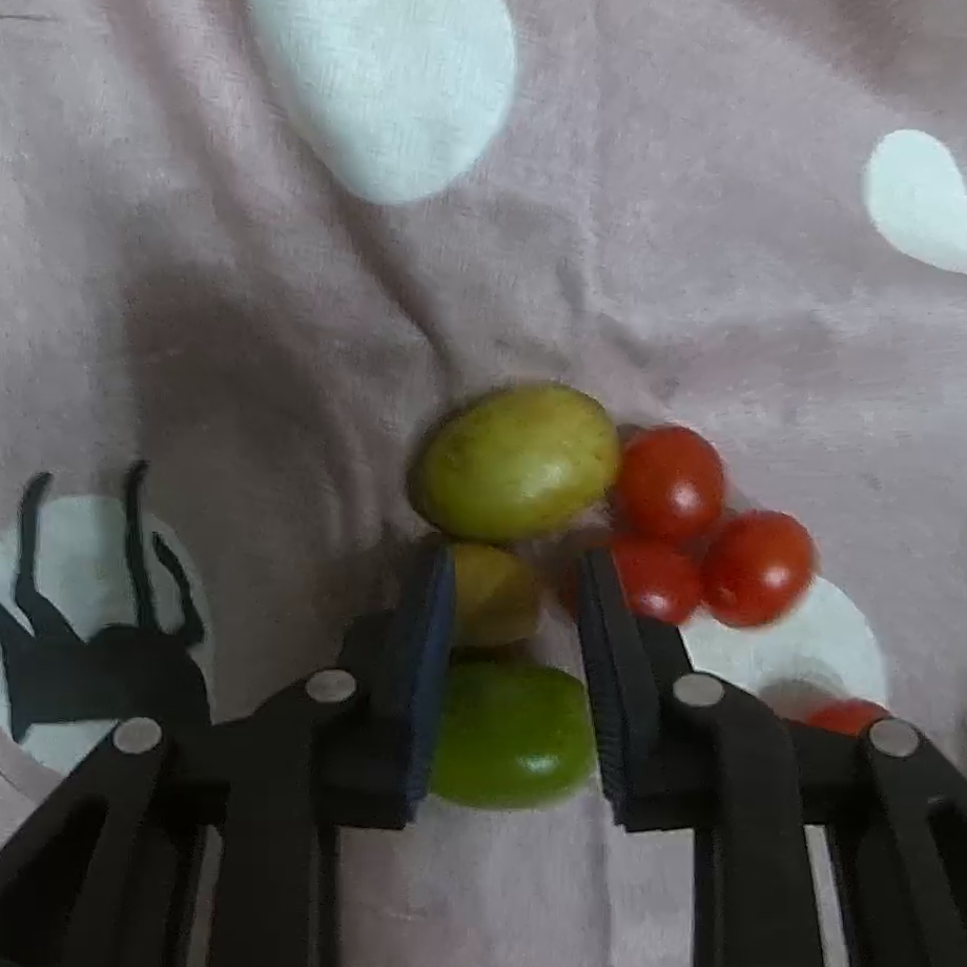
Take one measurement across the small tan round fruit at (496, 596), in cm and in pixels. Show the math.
Actual size ≈ 2.1 cm
Edge pixels: (496, 549), (498, 647)
Size in the image = √((498 - 496)² + (647 - 549)²) = 98 px
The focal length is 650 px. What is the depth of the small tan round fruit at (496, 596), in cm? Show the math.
Depth = focal length · actual size / size in the image = 650 · 2.1 / 98 = 13.9 cm
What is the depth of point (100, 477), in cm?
11.8
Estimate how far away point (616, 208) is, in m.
0.146
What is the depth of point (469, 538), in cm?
13.9
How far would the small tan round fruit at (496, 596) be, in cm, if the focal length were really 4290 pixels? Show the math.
Depth = focal length · actual size / size in the image = 4290 · 2.1 / 98 = 91.9 cm
